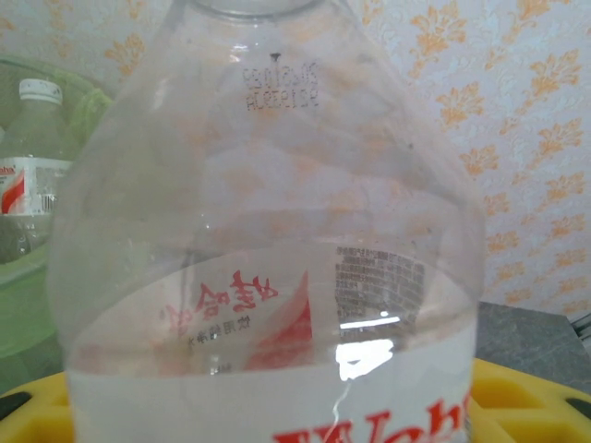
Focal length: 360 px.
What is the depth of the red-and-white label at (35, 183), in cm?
30.2
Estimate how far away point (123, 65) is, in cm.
38.1
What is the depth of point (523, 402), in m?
0.063
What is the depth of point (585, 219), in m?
0.547
